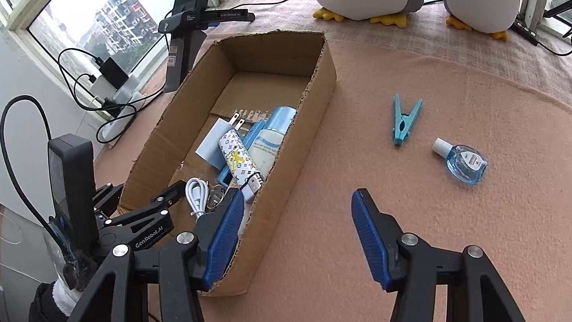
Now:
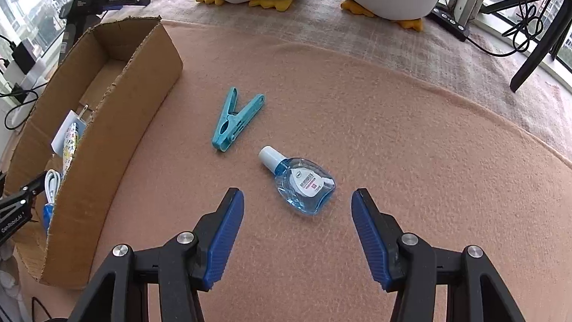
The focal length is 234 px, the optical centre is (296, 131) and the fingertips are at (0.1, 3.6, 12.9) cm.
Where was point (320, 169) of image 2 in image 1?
[476, 151]
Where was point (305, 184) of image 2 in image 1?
[471, 162]
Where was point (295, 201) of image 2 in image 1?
[463, 176]
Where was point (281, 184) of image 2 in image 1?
[452, 165]
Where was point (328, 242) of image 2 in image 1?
[484, 205]
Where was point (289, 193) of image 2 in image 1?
[458, 170]
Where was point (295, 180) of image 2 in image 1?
[464, 160]
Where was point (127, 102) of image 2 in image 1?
[312, 107]
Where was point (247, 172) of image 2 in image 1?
[423, 160]
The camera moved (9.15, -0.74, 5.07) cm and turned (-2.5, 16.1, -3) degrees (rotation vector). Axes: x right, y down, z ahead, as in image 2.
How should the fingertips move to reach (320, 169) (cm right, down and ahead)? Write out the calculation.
In image 1: (476, 151)
Lens distortion: too large to triangulate
Depth by eye: about 14.7 cm
Right of the camera = (x - centre x) * depth / focal length = (320 - 296) * 14.7 / 234 = 1.5 cm
Down from the camera = (y - centre y) * depth / focal length = (169 - 131) * 14.7 / 234 = 2.4 cm
Offset = (right, down, depth) - fingertips = (1.5, 2.4, 14.7) - (0.1, 3.6, 12.9) = (1.4, -1.2, 1.8) cm
Would the fingertips close on that exact spot? no
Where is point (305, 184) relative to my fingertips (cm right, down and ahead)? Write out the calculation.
In image 1: (471, 162)
Lens distortion: too large to triangulate
Depth by eye: about 14.0 cm
Right of the camera = (x - centre x) * depth / focal length = (305 - 296) * 14.0 / 234 = 0.5 cm
Down from the camera = (y - centre y) * depth / focal length = (184 - 131) * 14.0 / 234 = 3.2 cm
Offset = (right, down, depth) - fingertips = (0.5, 3.2, 14.0) - (0.1, 3.6, 12.9) = (0.4, -0.4, 1.1) cm
Would the fingertips close on that exact spot? maybe
